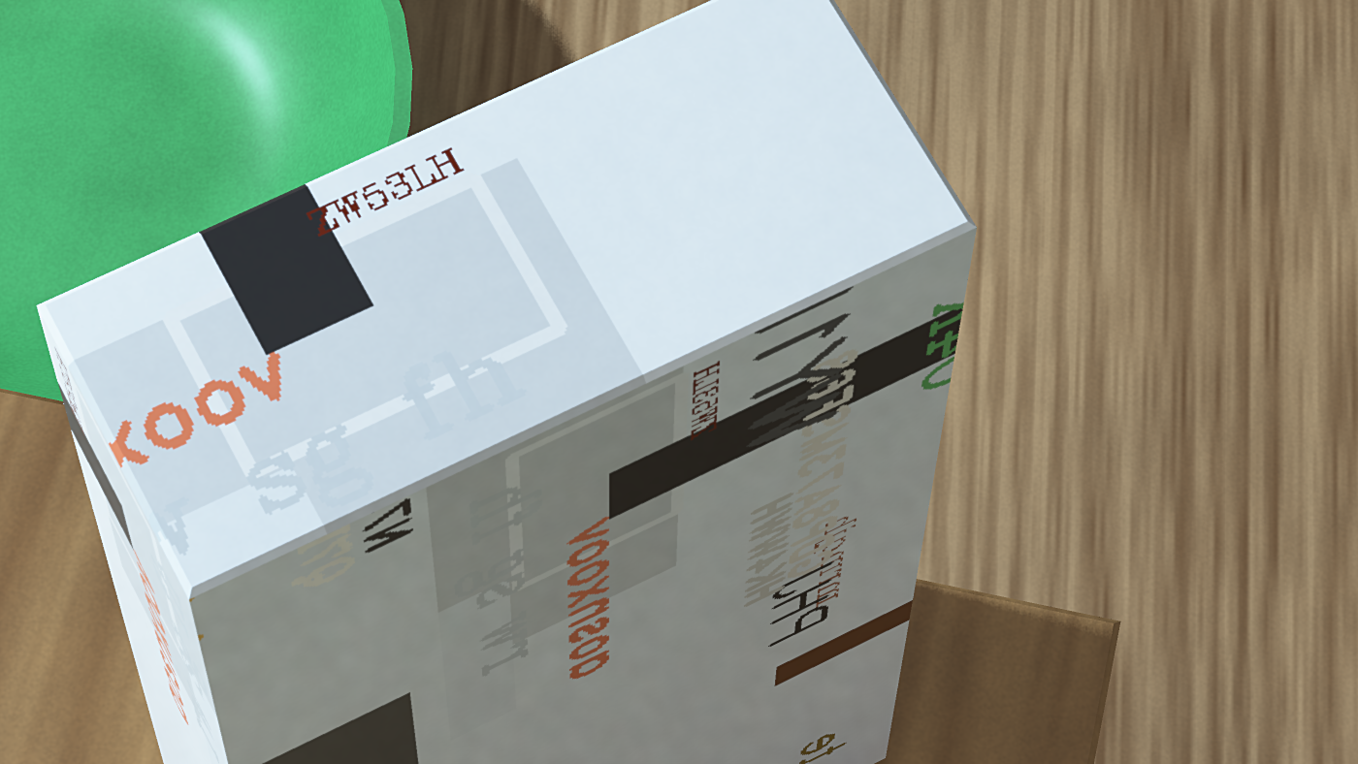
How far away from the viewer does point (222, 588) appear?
448 millimetres

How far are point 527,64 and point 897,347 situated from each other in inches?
11.55

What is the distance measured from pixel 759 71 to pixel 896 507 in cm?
7.9

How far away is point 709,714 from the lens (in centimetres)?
56.3

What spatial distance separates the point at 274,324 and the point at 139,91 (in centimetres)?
30.9

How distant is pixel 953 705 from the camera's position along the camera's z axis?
2.050 ft

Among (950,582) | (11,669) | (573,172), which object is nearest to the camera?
(573,172)

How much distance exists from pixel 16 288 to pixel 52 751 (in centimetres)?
14.4

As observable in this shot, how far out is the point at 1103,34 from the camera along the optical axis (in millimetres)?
773

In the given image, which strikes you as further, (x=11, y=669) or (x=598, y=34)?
(x=598, y=34)

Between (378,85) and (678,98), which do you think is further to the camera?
(378,85)

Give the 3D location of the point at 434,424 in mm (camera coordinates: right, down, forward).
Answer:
(-26, 5, 454)

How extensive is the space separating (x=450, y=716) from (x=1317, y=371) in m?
0.272

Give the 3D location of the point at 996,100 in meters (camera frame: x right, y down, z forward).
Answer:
(0.058, -0.051, 0.767)

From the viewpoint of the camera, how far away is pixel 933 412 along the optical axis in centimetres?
50.9

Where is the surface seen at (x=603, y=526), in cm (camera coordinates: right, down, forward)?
(-0.9, 1.7, 48.7)

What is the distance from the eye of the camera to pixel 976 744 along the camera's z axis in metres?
0.622

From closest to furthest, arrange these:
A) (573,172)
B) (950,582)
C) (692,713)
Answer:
(573,172) < (692,713) < (950,582)

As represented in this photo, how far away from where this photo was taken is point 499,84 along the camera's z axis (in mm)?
766

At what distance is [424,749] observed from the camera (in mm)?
520

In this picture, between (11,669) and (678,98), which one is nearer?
(678,98)

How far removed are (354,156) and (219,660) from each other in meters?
0.283

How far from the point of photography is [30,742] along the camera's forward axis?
62.0cm
